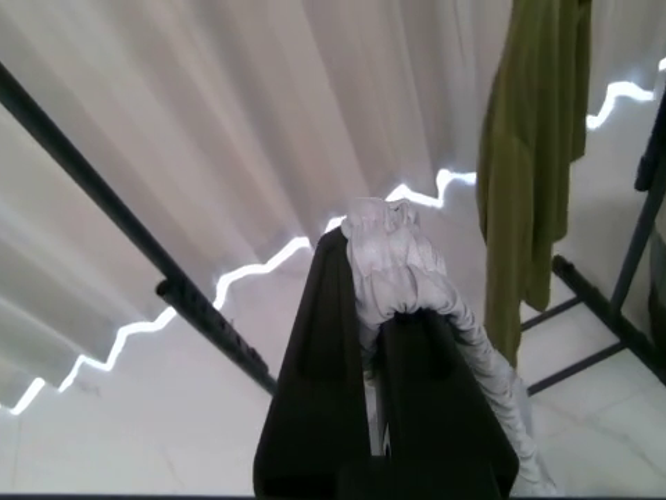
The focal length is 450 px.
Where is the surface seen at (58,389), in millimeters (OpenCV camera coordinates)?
(-866, 442, 1383)

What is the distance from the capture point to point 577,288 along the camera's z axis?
44.10 inches

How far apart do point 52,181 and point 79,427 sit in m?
0.741

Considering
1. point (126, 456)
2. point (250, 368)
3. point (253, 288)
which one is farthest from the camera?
point (253, 288)

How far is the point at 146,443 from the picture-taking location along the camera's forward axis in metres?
1.195

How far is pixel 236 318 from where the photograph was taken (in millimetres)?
1374

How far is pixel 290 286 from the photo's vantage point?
54.92 inches

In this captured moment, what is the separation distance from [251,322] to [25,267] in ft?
2.032

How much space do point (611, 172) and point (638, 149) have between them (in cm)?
12.6

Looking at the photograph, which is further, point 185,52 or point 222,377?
point 222,377

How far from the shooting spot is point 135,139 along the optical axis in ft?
3.434

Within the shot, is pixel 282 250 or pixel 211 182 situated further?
pixel 282 250

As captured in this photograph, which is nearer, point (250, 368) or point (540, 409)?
point (250, 368)

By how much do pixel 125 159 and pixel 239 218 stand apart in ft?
1.171

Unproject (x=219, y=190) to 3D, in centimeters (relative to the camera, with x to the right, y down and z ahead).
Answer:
(-30.9, -16.1, 122.6)

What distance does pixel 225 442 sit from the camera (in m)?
1.139

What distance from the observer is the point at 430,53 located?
1.167 meters

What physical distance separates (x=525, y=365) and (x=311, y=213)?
718 mm

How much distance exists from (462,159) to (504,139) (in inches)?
43.68

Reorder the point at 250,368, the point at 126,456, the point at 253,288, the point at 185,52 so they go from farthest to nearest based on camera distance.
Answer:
the point at 253,288, the point at 126,456, the point at 185,52, the point at 250,368

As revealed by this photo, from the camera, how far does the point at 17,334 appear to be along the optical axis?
1.228m

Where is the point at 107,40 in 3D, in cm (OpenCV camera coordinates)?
(-45.2, -41.9, 88.3)

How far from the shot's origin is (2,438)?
132.9 centimetres
